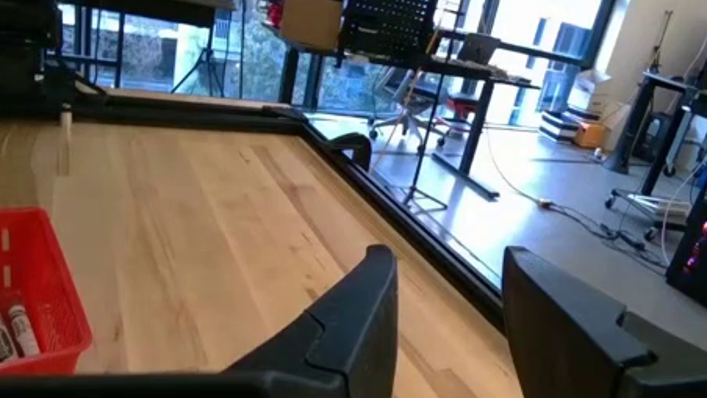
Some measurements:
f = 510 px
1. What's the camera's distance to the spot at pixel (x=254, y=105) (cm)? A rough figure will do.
The camera is separated from the spot at pixel (x=254, y=105) by 88 cm.
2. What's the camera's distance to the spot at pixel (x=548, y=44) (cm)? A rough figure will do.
The camera is separated from the spot at pixel (x=548, y=44) by 492 cm.
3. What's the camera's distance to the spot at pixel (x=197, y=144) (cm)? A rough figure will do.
The camera is separated from the spot at pixel (x=197, y=144) by 69 cm.
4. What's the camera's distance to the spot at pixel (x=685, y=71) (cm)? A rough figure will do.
The camera is separated from the spot at pixel (x=685, y=71) by 523 cm.
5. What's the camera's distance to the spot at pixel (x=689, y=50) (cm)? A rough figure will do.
The camera is separated from the spot at pixel (x=689, y=50) by 511 cm.
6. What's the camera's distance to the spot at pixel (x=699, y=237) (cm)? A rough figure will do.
The camera is separated from the spot at pixel (x=699, y=237) by 253 cm.
